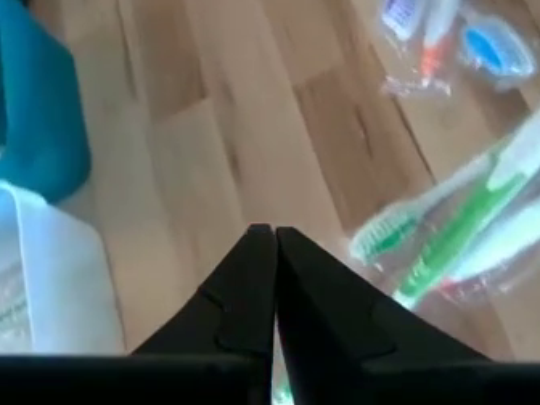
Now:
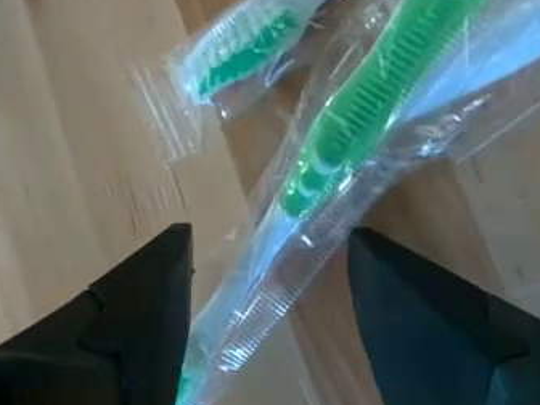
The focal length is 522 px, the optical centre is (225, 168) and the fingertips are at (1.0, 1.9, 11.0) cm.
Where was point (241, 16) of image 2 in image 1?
[387, 219]
